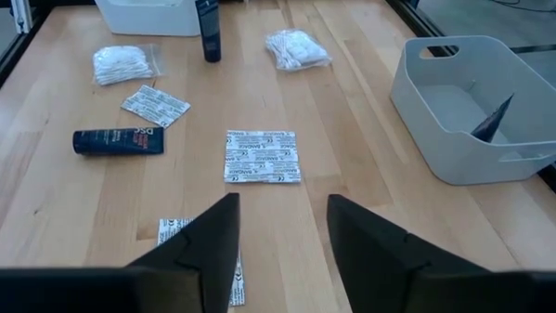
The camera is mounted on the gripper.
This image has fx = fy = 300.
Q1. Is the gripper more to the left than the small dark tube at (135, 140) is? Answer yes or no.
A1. No

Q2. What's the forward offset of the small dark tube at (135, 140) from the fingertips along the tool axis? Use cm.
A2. About 26.2cm.

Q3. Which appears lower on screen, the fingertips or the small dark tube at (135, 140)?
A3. The fingertips.

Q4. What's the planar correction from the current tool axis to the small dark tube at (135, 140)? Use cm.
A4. 16.3cm to the left and 5.7cm down.

